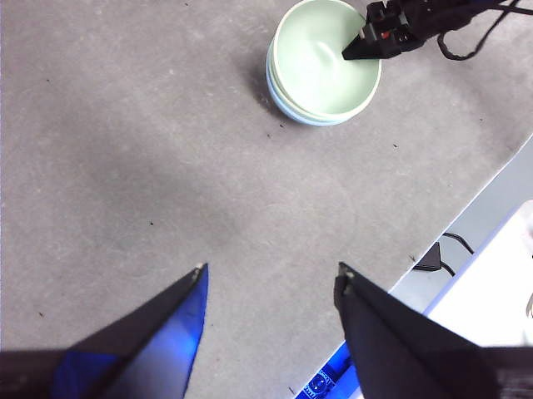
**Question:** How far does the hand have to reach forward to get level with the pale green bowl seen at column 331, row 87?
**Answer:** Around 40.6cm

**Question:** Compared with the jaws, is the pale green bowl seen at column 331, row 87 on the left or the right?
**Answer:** Right

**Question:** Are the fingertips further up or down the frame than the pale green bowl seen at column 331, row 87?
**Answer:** Down

